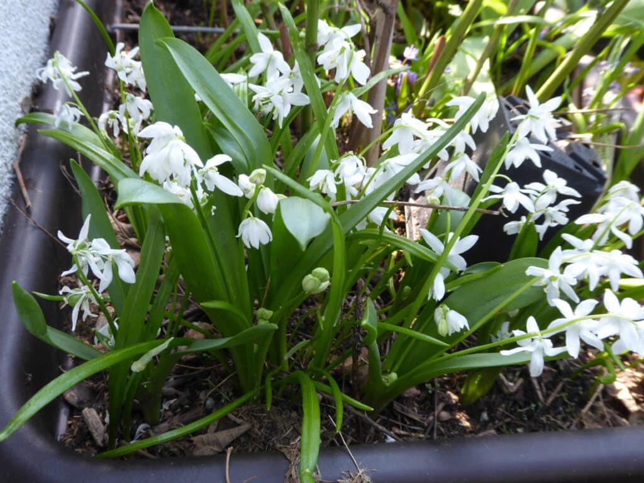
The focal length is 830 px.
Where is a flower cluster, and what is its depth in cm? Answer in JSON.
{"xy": [275, 82], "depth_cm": 37.4}
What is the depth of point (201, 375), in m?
0.442
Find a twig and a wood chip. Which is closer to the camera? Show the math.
Twig: at (426, 206), depth ≈ 35.8 cm
Wood chip: at (217, 439), depth ≈ 40.5 cm
Comparison: 35.8 < 40.5
Closer to the camera: twig
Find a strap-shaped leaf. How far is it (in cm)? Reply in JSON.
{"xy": [222, 103], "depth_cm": 35.9}
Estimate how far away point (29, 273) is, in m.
0.397
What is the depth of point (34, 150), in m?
0.452
